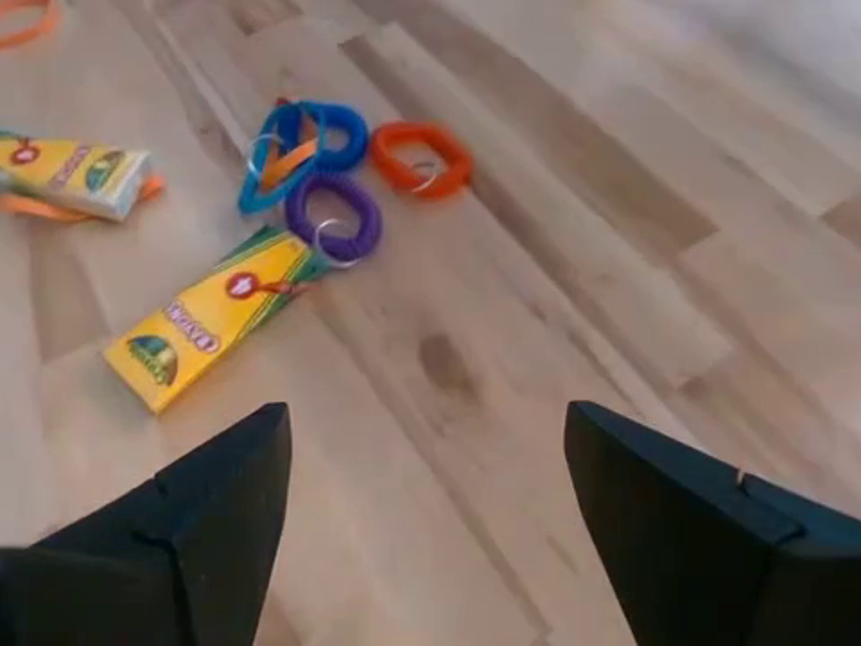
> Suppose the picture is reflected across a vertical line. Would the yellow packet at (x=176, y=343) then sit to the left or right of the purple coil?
Right.
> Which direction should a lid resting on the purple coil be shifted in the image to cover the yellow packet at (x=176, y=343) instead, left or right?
Left.
